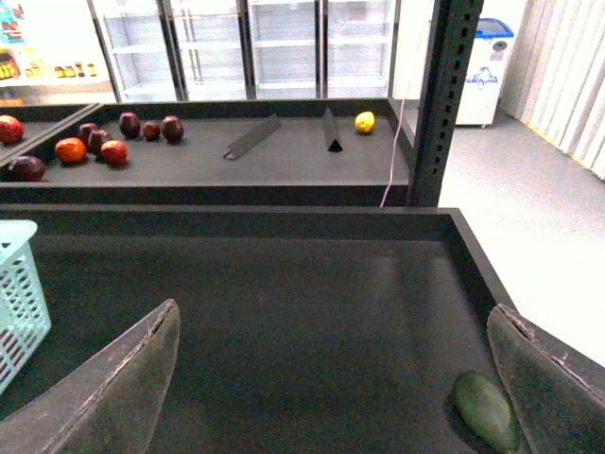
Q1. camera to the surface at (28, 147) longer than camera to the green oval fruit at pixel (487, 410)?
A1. yes

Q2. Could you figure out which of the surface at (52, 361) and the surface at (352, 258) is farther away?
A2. Farther: the surface at (352, 258)

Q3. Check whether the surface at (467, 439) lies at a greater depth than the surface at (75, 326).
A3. no

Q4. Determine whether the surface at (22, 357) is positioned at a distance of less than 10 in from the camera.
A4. no

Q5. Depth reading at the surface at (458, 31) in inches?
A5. Depth: 24.1 in.

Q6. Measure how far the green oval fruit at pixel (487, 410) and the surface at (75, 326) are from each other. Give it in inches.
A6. 24.4 in

